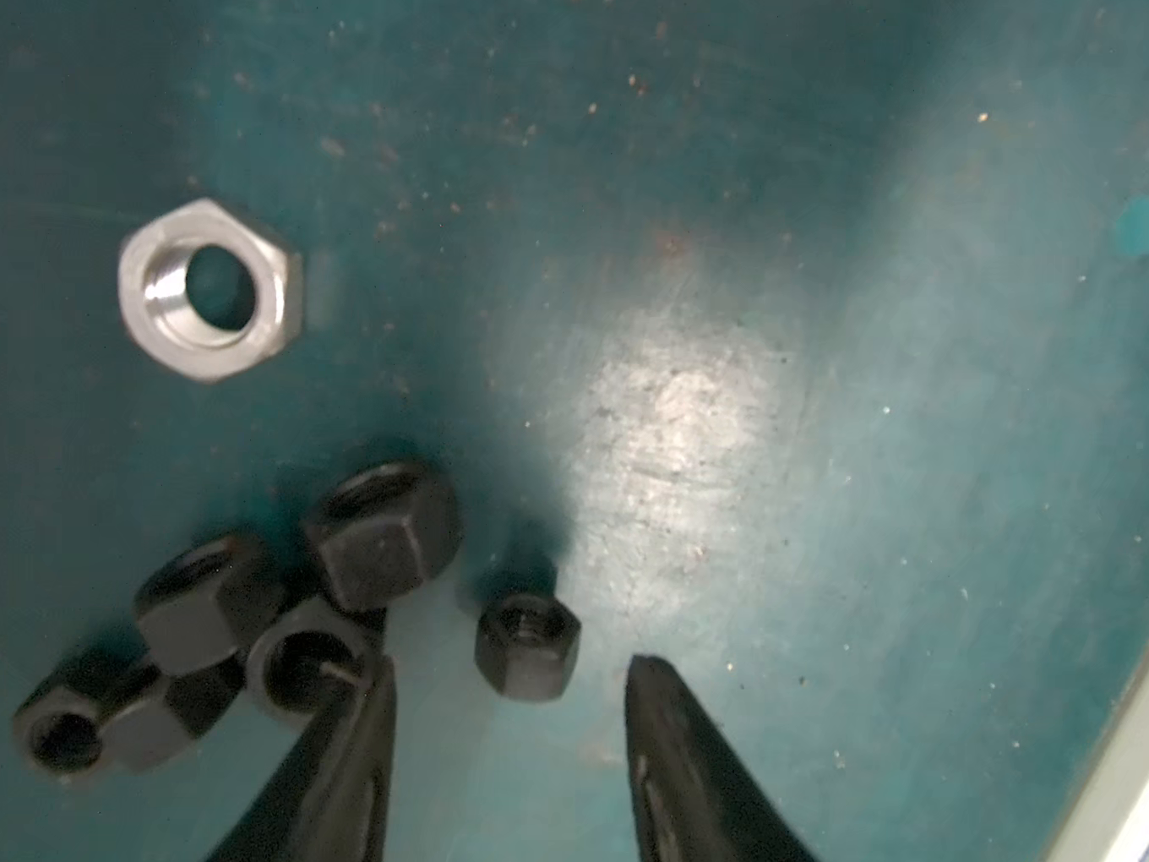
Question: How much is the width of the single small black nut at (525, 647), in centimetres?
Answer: I'd put it at 1.9 cm.

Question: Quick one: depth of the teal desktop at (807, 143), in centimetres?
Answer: Depth: 9.9 cm.

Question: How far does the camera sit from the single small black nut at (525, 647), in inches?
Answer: I'd say 3.9 in.

